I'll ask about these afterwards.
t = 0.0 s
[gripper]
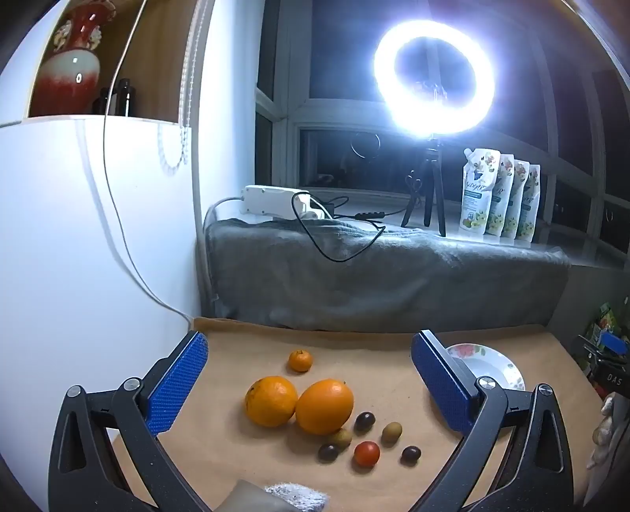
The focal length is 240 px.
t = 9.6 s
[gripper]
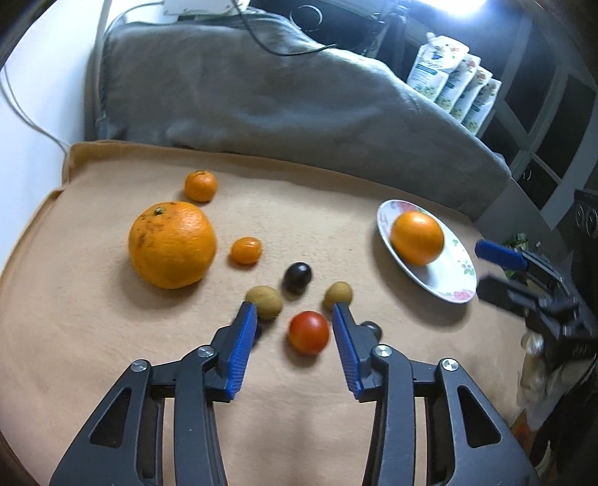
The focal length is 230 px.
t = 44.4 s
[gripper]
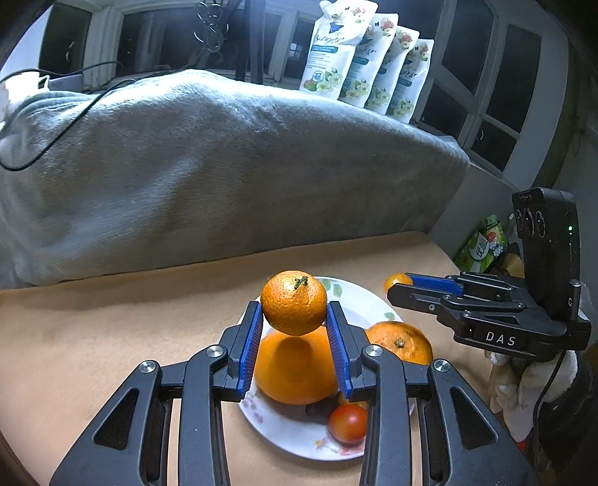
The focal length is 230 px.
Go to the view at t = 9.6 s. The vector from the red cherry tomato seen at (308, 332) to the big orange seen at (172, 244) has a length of 4.3 in.
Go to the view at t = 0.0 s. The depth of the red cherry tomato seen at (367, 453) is 8.0 in.
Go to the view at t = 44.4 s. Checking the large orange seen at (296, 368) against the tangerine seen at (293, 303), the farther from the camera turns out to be the large orange.
